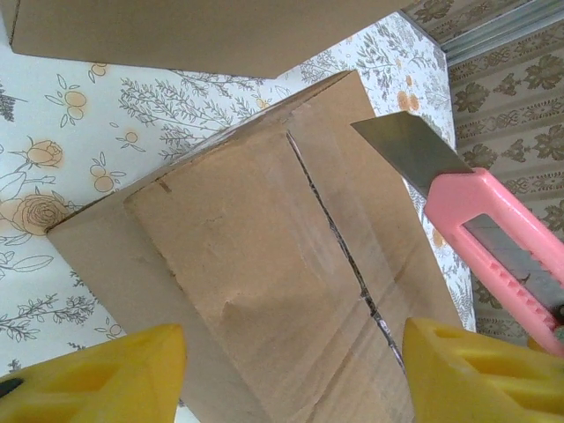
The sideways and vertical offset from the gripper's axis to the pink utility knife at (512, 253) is 70 mm right and 13 mm up.
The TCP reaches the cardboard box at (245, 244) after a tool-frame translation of 16 mm left, 10 mm up and 32 mm forward.
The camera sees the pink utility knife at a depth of 108 mm.
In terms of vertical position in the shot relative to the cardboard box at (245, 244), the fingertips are further down.
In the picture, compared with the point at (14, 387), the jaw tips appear higher.
